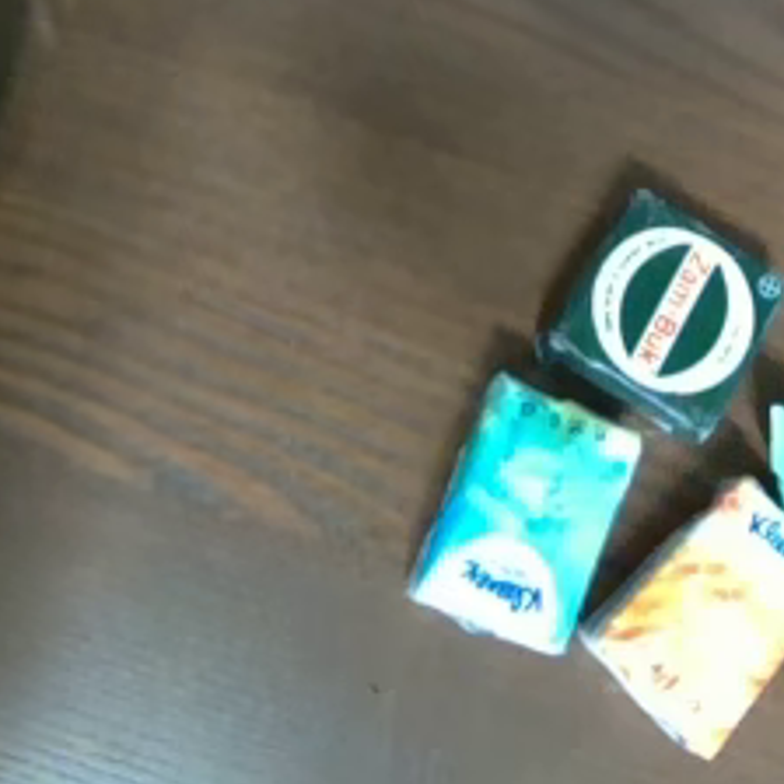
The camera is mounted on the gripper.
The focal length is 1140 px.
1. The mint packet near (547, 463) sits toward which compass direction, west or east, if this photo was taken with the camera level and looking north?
east
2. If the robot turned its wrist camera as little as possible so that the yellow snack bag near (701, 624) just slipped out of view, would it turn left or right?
left
